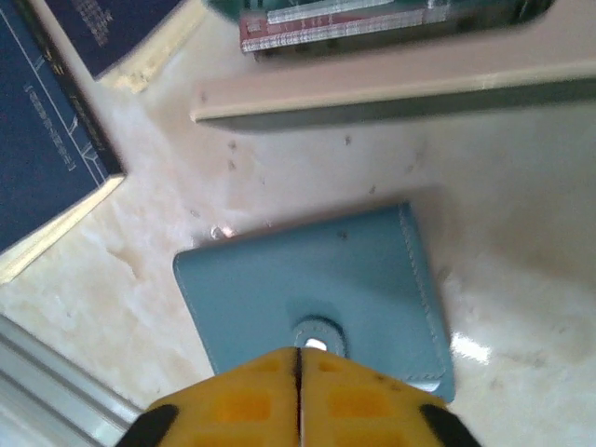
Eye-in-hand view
Measured from the camera, the teal notebook near (270, 279) is 142mm away.
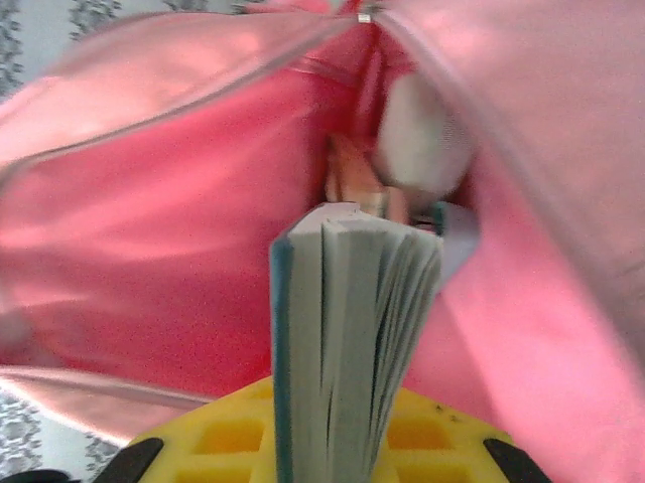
Measured from the camera, the notebook near (348, 322) is 53mm away.
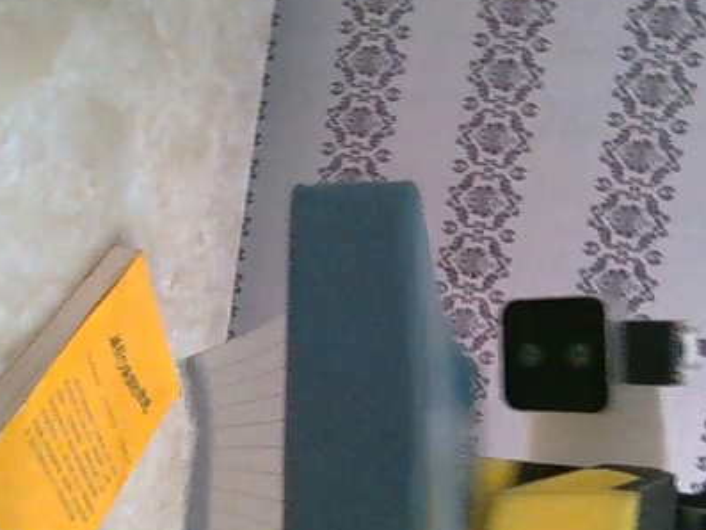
Measured from the camera, the teal notebook near (356, 386) is 64mm away.
